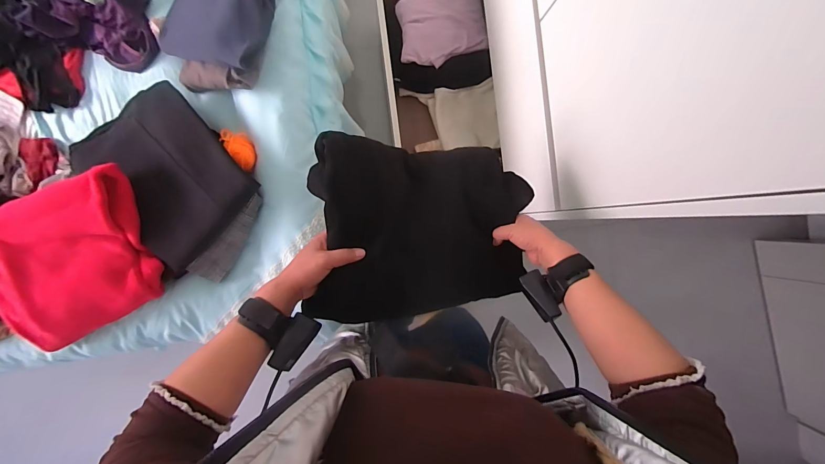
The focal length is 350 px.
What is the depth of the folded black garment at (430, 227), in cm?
54.9
